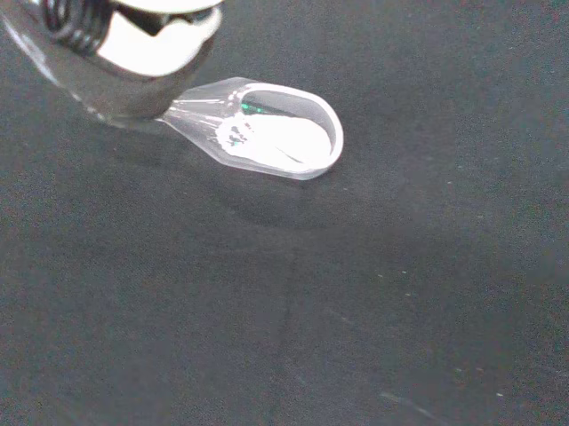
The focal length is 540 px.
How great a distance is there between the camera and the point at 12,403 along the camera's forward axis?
0.626 ft

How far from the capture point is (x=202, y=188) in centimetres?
23.0

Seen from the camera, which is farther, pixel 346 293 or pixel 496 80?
pixel 496 80

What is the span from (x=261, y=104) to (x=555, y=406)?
171 mm

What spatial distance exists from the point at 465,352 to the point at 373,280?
46 millimetres

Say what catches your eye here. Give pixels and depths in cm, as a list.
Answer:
- weighing funnel [267, 137]: 23.4 cm

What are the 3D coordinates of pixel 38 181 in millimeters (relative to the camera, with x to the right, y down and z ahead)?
(-100, -13, 220)

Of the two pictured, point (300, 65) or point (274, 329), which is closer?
point (274, 329)

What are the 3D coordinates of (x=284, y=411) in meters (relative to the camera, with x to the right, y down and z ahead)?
(-0.001, 0.074, 0.203)

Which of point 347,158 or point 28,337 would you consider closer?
point 28,337

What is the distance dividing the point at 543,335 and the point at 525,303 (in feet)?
0.048

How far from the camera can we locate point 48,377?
195 mm

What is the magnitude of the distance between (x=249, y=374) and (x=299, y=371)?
19 mm

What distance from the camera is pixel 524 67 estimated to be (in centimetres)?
27.9

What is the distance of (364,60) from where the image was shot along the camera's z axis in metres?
0.266

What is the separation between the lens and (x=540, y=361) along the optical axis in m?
0.225

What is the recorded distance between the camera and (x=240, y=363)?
0.678ft

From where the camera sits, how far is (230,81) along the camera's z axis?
0.241 meters
